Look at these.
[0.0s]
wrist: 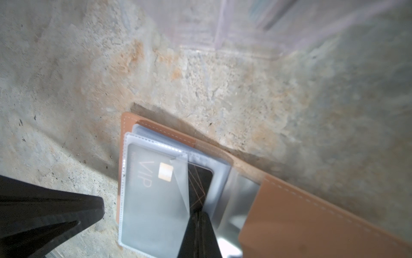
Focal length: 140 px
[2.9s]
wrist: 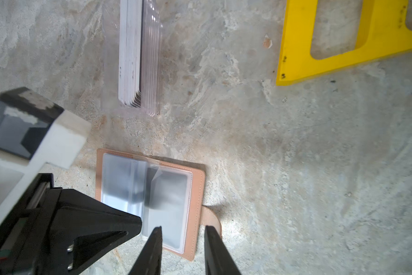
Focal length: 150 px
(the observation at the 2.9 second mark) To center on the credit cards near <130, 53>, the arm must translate left.
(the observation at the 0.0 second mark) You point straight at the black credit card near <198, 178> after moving 0.001 meters to the right and 0.022 meters up.
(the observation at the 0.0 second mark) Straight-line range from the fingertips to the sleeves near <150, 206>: 0.045 meters.
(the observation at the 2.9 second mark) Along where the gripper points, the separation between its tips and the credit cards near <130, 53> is 0.081 meters.
